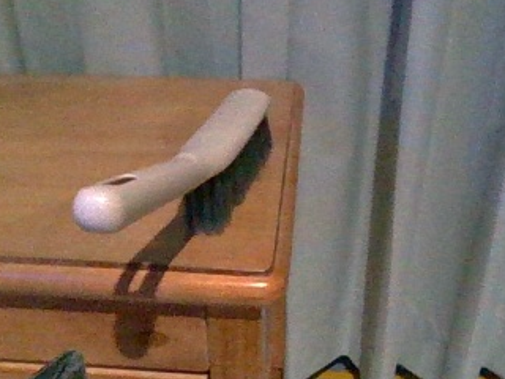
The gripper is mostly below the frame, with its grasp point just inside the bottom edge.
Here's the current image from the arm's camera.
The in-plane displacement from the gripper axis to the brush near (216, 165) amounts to 55 mm to the left and 102 mm down.
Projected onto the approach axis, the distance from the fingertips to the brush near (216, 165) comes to 313 mm.
